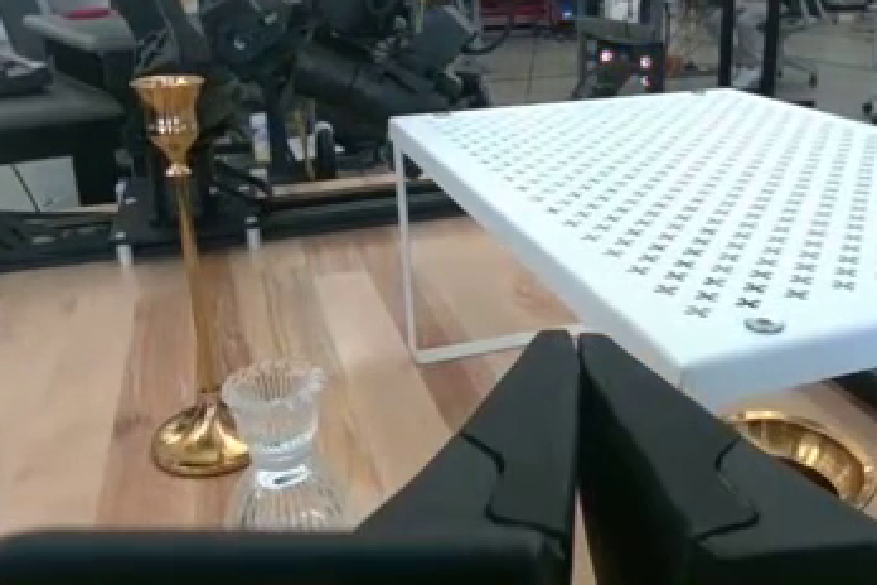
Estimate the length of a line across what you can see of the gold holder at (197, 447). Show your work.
Actual span ≈ 19.4 cm
Edge pixels: (179, 77), (201, 475)
Span in the image = √((201 − 179)² + (475 − 77)²) = 399 px
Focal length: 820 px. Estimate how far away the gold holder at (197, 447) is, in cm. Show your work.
Depth = focal length × actual span / span in the image = 820 × 19.4 / 399 = 39.9 cm
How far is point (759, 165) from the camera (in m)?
0.354
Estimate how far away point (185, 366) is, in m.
0.510
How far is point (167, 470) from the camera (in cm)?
40.7
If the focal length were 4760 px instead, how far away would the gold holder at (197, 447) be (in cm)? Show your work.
Depth = focal length × actual span / span in the image = 4760 × 19.4 / 399 = 231.4 cm
